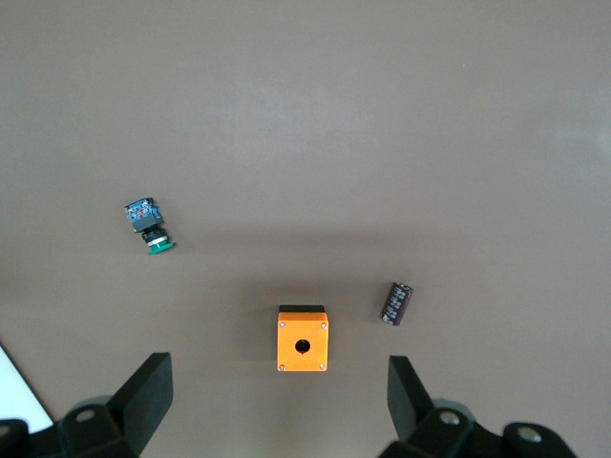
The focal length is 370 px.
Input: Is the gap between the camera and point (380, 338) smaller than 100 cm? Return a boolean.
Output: True
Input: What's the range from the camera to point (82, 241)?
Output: 55.0 cm
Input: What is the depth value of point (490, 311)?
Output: 60.1 cm
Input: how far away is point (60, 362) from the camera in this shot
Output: 58.1 cm
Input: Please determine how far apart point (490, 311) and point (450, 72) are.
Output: 38.1 cm
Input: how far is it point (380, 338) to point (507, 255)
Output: 24.2 cm
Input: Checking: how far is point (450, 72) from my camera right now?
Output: 53.2 cm
